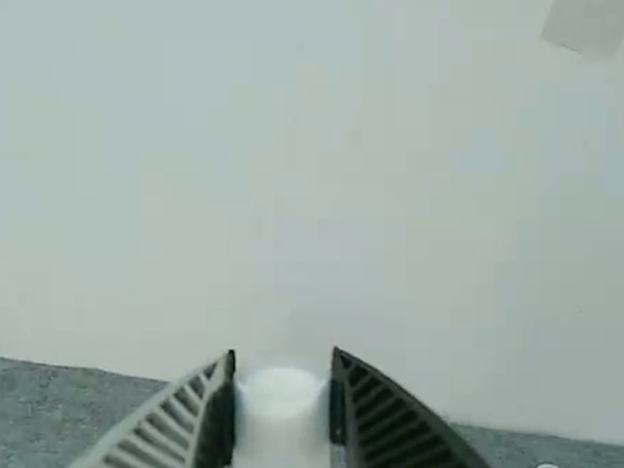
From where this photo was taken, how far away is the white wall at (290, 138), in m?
~0.452 meters
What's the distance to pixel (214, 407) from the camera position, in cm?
~10.7 centimeters
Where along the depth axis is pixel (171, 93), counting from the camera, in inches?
~17.4 inches
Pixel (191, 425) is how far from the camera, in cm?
~9.9 centimeters
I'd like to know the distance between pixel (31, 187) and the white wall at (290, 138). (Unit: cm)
~20.4 centimeters
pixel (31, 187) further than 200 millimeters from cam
Yes
